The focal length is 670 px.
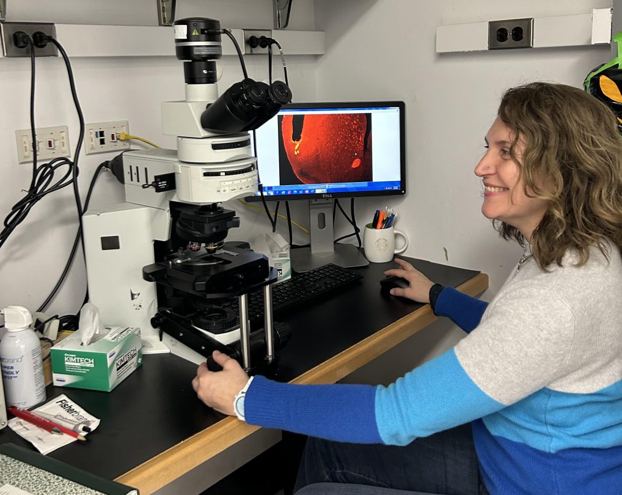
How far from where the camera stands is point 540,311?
1.06m

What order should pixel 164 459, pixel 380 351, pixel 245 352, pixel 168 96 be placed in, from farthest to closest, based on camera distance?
pixel 168 96
pixel 380 351
pixel 245 352
pixel 164 459

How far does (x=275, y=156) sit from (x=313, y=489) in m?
0.97

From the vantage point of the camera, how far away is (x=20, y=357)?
1191 millimetres

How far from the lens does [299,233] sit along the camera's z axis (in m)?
2.29

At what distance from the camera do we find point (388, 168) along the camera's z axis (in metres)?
2.06

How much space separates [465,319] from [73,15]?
3.88 feet

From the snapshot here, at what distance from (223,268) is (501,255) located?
38.0 inches

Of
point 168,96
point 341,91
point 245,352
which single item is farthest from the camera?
point 341,91

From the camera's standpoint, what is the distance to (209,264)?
133cm

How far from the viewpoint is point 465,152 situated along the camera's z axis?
195cm

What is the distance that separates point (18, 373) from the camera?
120cm

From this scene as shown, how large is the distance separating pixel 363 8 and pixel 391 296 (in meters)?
0.91

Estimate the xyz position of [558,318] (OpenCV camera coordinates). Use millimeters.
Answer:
(390, 111, 1058)

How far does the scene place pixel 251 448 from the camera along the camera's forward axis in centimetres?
219

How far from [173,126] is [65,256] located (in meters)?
0.56

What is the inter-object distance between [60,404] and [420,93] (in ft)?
4.37

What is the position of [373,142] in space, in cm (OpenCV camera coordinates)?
(19, -32, 203)

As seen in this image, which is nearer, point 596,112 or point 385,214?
point 596,112

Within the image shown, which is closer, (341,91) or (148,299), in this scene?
(148,299)

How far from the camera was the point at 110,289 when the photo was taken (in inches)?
56.4

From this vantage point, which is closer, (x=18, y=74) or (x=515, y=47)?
(x=18, y=74)

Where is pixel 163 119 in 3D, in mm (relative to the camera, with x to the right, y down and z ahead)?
(-290, -252, 1323)
